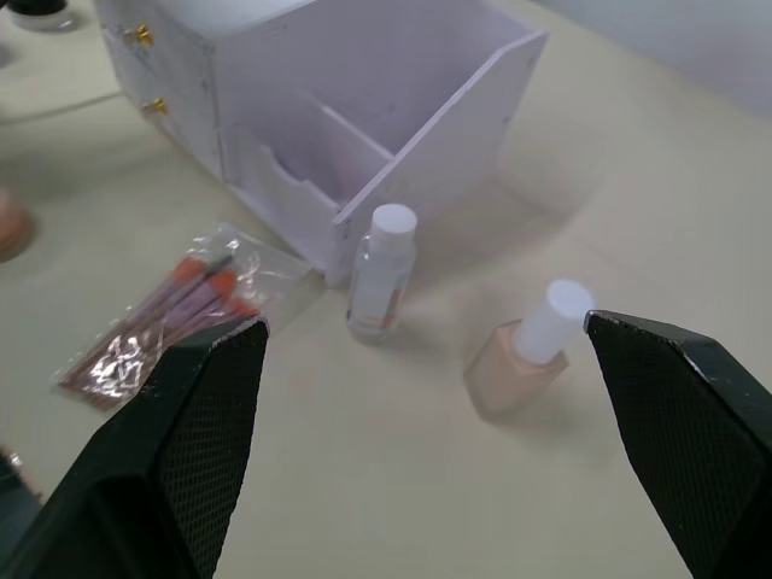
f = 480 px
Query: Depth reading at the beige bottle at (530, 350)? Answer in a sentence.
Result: The distance from the camera to the beige bottle at (530, 350) is 9.5 inches.
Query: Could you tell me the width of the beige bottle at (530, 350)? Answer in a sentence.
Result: A gripper closing on the beige bottle at (530, 350) needs an opening of about 1.5 inches.
